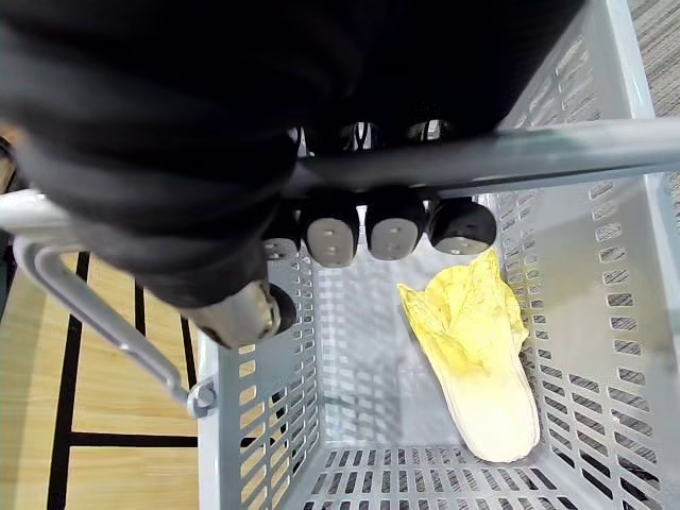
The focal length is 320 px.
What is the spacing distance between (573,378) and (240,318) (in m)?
0.251

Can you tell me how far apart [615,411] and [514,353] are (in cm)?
7.8

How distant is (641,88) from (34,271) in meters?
0.261

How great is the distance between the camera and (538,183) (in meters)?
0.089

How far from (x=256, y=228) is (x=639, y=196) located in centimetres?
18.8

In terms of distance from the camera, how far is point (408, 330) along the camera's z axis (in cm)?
32.5

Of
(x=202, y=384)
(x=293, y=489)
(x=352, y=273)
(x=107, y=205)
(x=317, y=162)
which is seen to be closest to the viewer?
(x=107, y=205)

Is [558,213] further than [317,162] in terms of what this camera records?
Yes

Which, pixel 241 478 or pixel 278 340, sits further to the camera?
pixel 278 340

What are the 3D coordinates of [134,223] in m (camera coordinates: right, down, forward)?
(-0.032, -0.007, 0.052)

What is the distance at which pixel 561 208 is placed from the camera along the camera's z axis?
217 mm

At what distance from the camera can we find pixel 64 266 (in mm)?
107

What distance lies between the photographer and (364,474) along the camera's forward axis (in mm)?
275

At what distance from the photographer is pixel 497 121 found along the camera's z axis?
0.077m

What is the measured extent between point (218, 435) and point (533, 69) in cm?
19.0

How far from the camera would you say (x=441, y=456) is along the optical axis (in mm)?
287

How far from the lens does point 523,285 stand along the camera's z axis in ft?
0.896

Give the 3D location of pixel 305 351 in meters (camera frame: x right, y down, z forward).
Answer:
(-0.025, 0.080, 0.306)

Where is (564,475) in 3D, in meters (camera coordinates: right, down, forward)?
(0.179, 0.159, 0.243)

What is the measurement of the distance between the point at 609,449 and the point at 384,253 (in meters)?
0.222

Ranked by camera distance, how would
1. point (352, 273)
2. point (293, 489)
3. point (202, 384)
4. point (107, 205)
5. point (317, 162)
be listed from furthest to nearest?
point (352, 273) > point (293, 489) > point (202, 384) > point (317, 162) > point (107, 205)

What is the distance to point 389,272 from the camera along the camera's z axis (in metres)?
0.336
